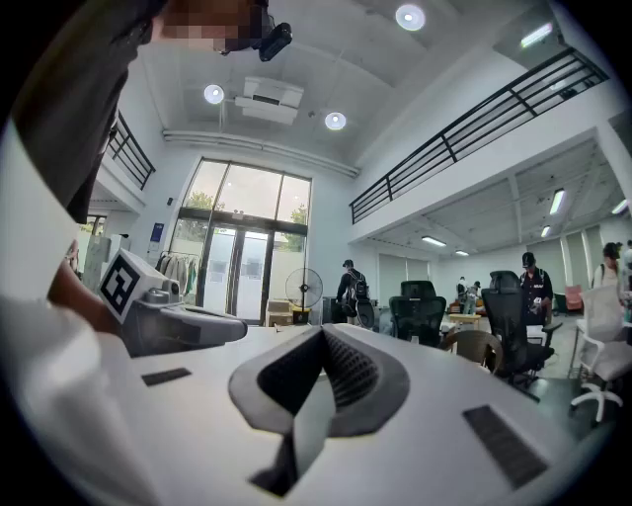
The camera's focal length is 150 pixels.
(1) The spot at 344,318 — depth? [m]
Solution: About 3.15 m
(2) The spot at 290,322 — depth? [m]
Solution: About 2.84 m
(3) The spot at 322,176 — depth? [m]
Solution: About 4.68 m
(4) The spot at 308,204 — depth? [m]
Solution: About 4.54 m
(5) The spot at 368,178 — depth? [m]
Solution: About 4.16 m
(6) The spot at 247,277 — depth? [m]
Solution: About 3.48 m
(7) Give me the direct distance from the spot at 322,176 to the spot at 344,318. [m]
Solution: About 4.32 m
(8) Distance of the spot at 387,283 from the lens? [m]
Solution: About 4.96 m
